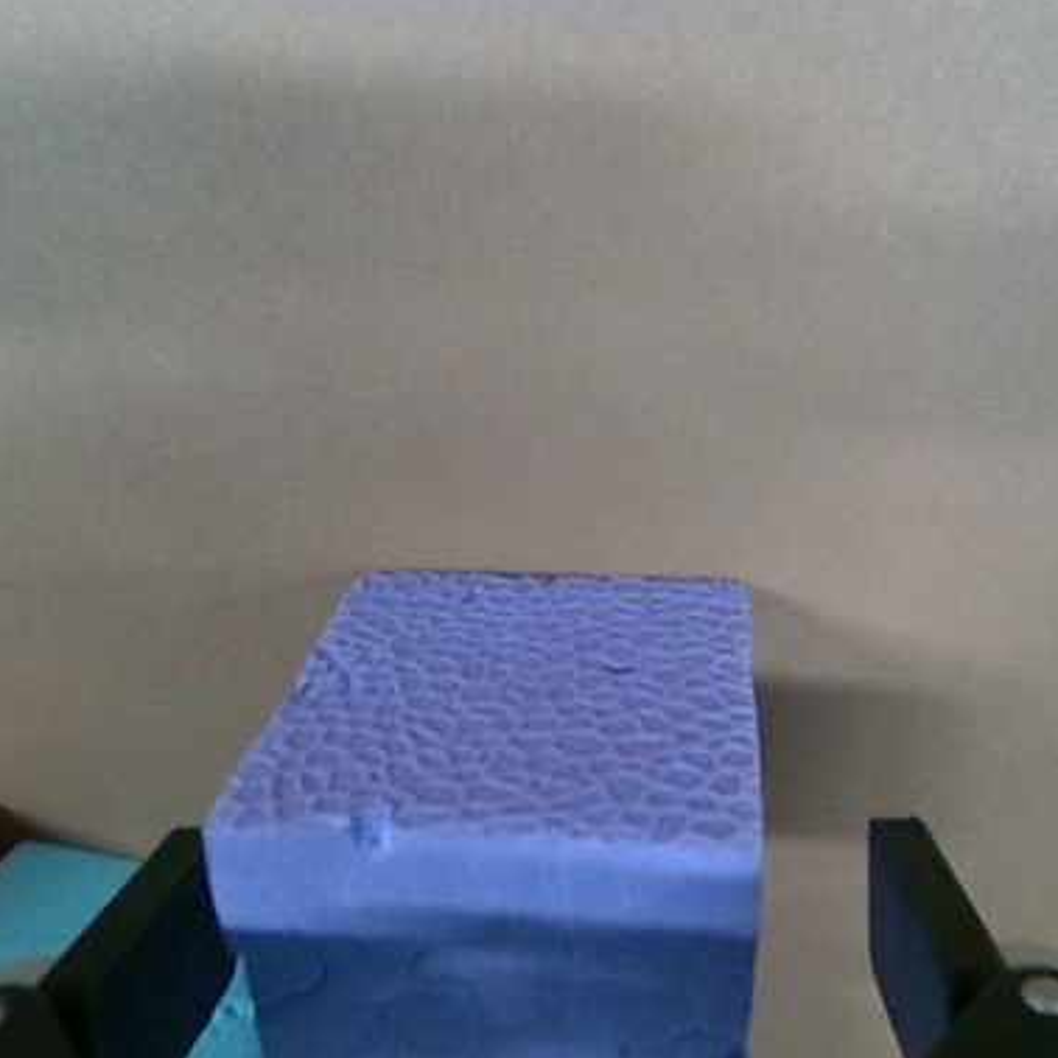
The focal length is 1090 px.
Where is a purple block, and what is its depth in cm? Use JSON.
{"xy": [485, 841], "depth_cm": 10.7}
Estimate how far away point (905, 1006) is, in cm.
13.0
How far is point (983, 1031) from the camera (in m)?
0.099
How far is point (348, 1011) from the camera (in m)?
0.116
